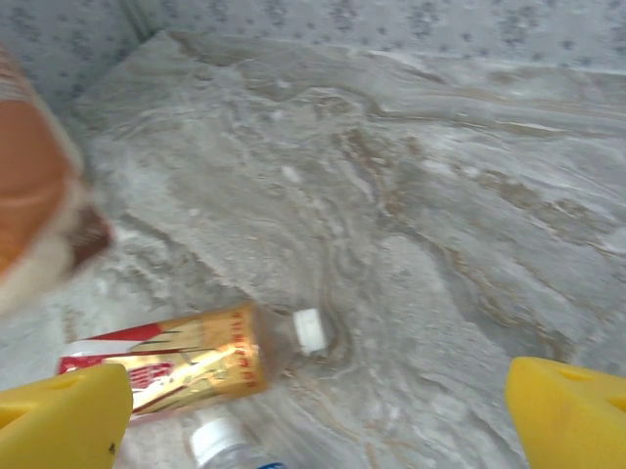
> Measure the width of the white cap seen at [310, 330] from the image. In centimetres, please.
1.9 centimetres
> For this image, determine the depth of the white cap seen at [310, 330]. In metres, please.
0.265 metres
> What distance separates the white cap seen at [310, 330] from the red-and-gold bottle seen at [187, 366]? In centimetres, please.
8.4 centimetres
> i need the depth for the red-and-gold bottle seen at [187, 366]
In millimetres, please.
247 millimetres
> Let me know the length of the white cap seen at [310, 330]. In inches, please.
1.2 inches
